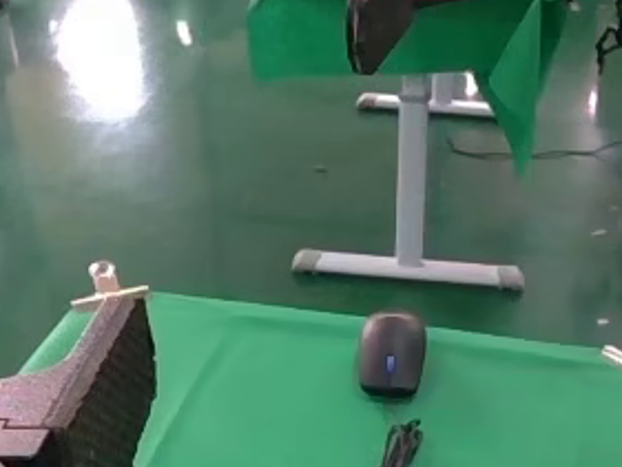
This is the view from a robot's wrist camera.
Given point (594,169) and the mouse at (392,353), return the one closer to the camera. The mouse at (392,353).
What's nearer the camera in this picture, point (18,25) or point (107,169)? Point (107,169).
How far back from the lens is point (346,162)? 2.97 m.
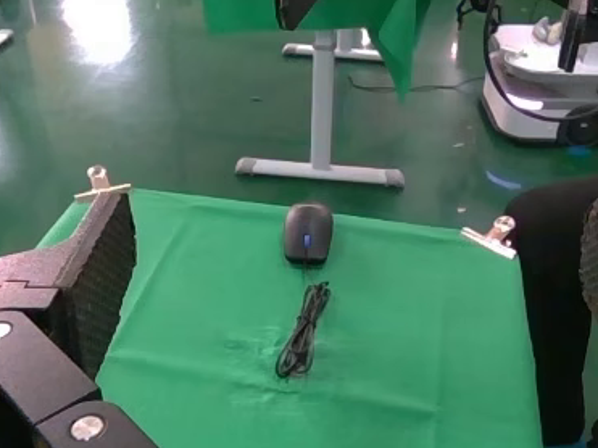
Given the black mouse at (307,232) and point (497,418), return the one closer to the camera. Point (497,418).
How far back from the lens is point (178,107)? 2.82 m.
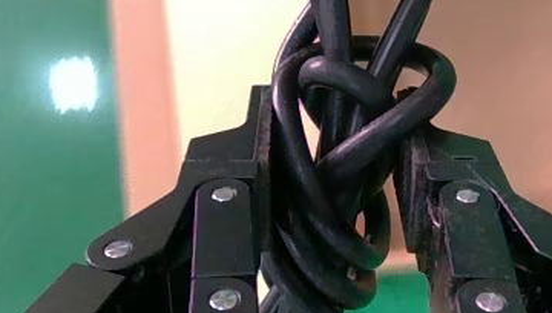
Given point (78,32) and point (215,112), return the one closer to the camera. Point (215,112).
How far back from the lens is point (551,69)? 0.39 m.
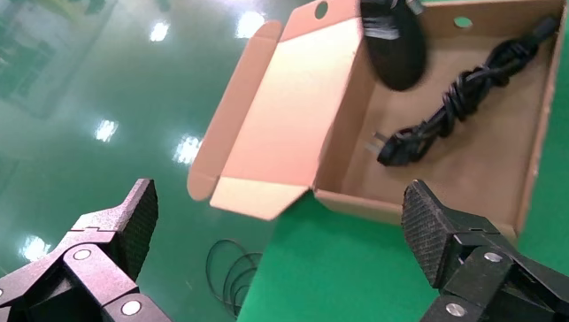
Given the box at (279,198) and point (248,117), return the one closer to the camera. The box at (279,198).
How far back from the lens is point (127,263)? 0.12 m.
